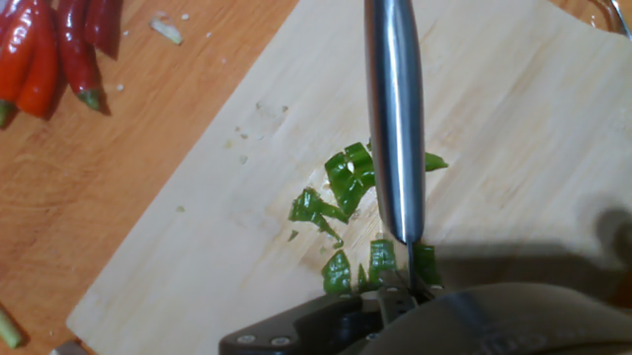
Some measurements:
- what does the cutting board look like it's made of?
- it looks like it's made of wood.
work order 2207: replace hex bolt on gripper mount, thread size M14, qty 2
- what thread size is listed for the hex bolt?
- the thread size listed is M14.
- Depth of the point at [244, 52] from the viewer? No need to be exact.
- 29 centimeters
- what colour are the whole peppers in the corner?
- they're red.
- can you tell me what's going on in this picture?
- a gripper with a shiny metal handle in front of it is over a board with chopped green pieces, with some whole peppers off to the side.
